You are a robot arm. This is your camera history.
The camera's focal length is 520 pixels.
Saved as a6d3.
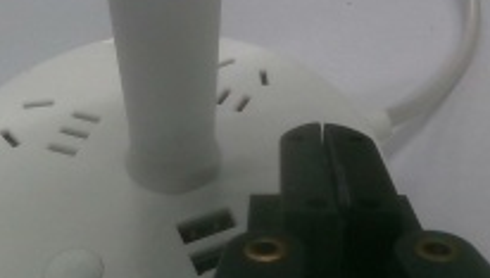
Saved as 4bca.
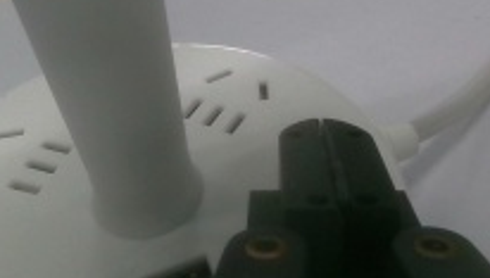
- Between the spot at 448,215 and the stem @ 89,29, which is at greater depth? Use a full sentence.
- In this photo, of the spot at 448,215 and the stem @ 89,29, the more distant one is the spot at 448,215.
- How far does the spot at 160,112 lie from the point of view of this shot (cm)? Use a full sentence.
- The depth of the spot at 160,112 is 9cm.
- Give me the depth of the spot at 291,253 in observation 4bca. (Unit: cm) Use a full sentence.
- The distance from the camera to the spot at 291,253 in observation 4bca is 7cm.
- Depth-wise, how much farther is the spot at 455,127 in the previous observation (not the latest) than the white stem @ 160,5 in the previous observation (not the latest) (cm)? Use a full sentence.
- Behind the white stem @ 160,5 in the previous observation (not the latest), at a greater camera distance, sits the spot at 455,127 in the previous observation (not the latest), by 10cm.
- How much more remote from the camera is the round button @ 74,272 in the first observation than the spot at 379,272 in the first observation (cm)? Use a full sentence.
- Subtracting the depth of the spot at 379,272 in the first observation from that of the round button @ 74,272 in the first observation gives 4cm.
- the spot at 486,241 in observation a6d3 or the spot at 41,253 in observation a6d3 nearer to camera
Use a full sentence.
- Weighing the spot at 486,241 in observation a6d3 against the spot at 41,253 in observation a6d3 for camera distance, the nearer is the spot at 41,253 in observation a6d3.
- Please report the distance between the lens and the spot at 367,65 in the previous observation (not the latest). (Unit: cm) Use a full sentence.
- The spot at 367,65 in the previous observation (not the latest) appears at a camera distance of 22cm.
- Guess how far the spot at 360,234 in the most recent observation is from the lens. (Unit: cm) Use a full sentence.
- Seen from the camera, the spot at 360,234 in the most recent observation lies at a depth of 8cm.
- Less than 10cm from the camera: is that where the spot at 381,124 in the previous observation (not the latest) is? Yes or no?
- No.
